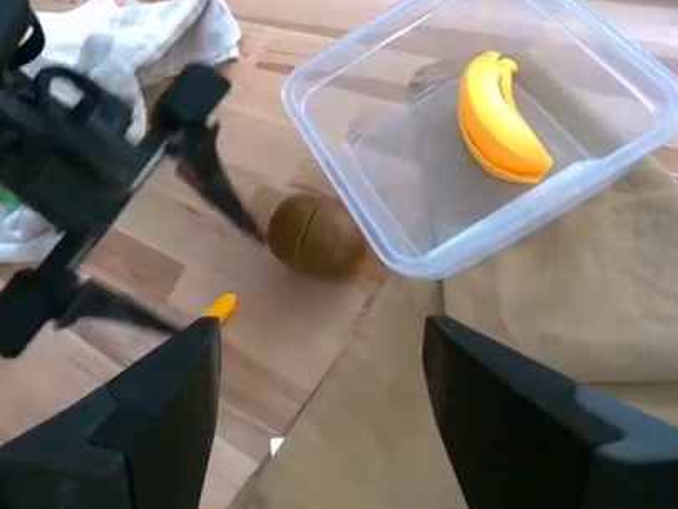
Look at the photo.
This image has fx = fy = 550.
**Which side of the frame, left or right, would you cut away to lose the brown kiwi-like ball while keeping the banana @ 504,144? Answer in JSON.**
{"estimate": "left"}

**Which way should the camera pan to bring the brown cloth @ 630,295 to the middle of the frame: right or left? Answer in JSON.**
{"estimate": "right"}

**If the gripper's lateral error is its position minus the banana's, with leftward positive in the camera view, is that error positive or negative? Answer in JSON.**
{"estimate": "positive"}

**If this image loads line by line from the bottom up, which of the banana or the brown kiwi-like ball appears on screen first? Answer in JSON.**
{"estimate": "the brown kiwi-like ball"}

